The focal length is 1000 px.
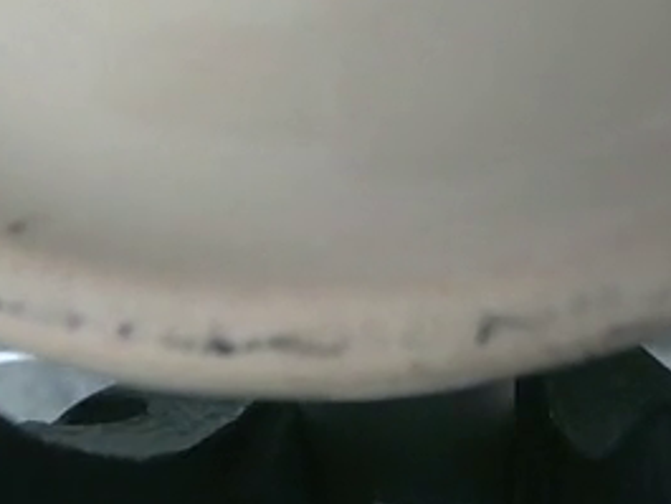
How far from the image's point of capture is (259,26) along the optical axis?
7.7 cm

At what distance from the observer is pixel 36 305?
7.0cm

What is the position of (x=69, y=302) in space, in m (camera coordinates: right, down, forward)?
(-0.017, 0.003, 0.069)

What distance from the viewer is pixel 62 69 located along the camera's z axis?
0.263ft

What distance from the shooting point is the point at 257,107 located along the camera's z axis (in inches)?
3.00

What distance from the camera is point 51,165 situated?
0.077 m

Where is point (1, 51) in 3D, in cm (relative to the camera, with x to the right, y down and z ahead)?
(-2.6, -1.6, 8.1)

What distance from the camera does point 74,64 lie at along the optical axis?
0.080 m

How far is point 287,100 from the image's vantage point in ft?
0.249

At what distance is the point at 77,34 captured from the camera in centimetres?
8.1

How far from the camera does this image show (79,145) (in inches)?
3.05
